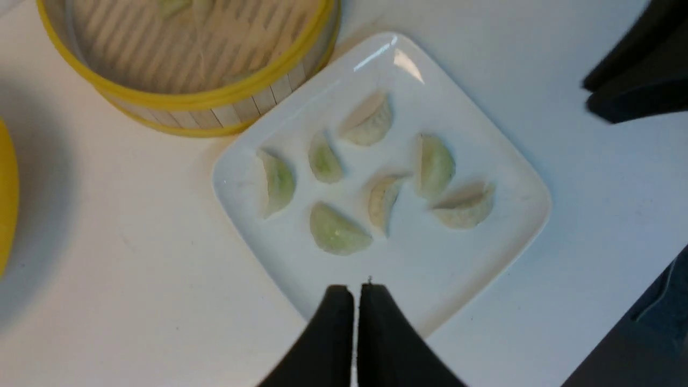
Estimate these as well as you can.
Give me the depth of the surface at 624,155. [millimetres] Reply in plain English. The surface at 624,155 sits about 451mm away.
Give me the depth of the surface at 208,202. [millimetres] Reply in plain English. The surface at 208,202 sits about 436mm away.
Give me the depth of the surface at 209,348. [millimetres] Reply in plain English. The surface at 209,348 sits about 406mm away.
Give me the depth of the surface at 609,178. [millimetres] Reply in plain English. The surface at 609,178 sits about 446mm away.
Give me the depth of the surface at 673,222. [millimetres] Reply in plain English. The surface at 673,222 sits about 438mm away.
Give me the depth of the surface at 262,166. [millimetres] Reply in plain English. The surface at 262,166 sits about 431mm away.
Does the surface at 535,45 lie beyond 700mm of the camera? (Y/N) N.
